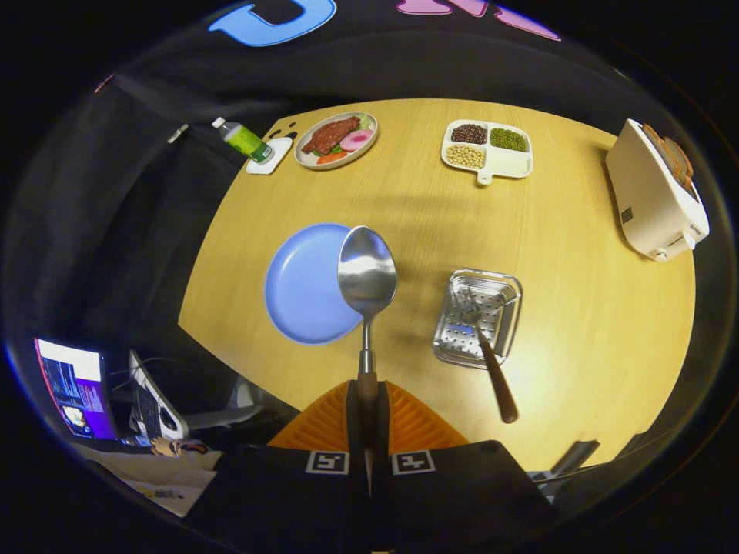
Does the surface at (179,265) appear closer to the camera than the blue plate at (302,284) in this picture? True or false?
Answer: False
Does the surface at (553,222) appear closer to the camera than the surface at (424,201) in this picture? True or false?
Answer: True
Does the surface at (389,397) appear closer to the camera than the surface at (219,368) in this picture? True or false?
Answer: True
Does the surface at (347,101) appear closer to the camera than the surface at (510,445) in this picture? True or false?
Answer: False
Estimate how far the surface at (553,222) lies from the blue plate at (302,284) in the physical scene. No need to be exact.
Answer: 40 cm
If you measured straight from the surface at (179,265) to the surface at (219,368) with a ruler, what would you get? No need to be exact.
Answer: 69 cm
